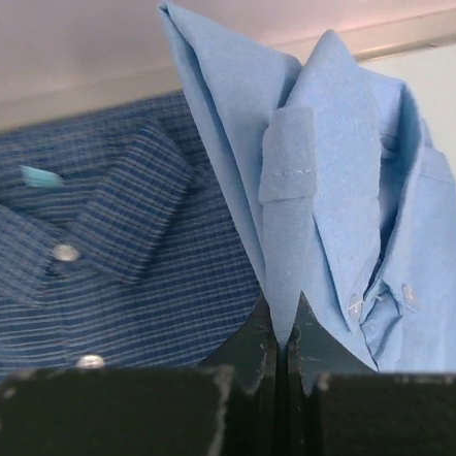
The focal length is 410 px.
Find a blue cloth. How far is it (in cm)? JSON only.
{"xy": [159, 288], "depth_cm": 28.1}
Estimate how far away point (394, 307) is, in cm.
27.2
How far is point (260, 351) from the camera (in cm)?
8.8
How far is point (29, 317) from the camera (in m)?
0.267
